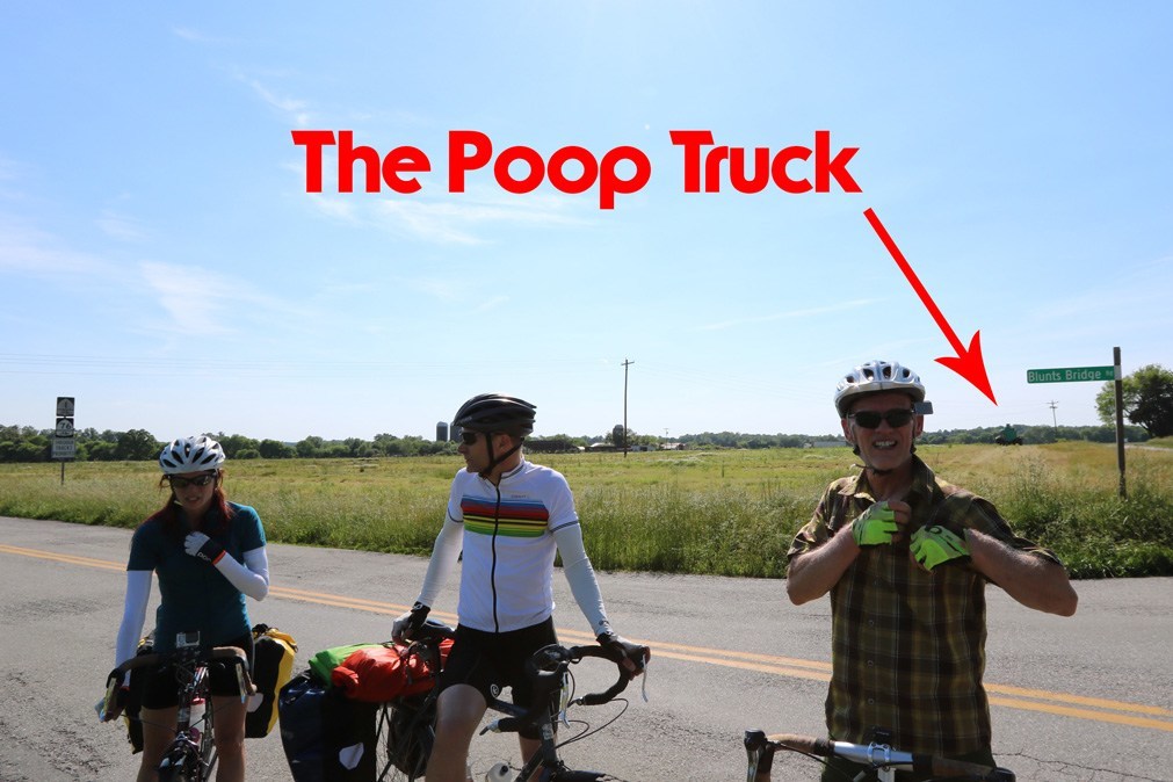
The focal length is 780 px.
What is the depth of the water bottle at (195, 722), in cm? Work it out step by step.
Endpoints: (199, 697), (196, 740)
Actual size ≈ 18.1 cm
Size in pixels = √((199 − 196)² + (740 − 697)²) = 43 px
Distance = focal length × actual size ÷ size in pixels = 780 × 18.1 ÷ 43 = 328.3 cm
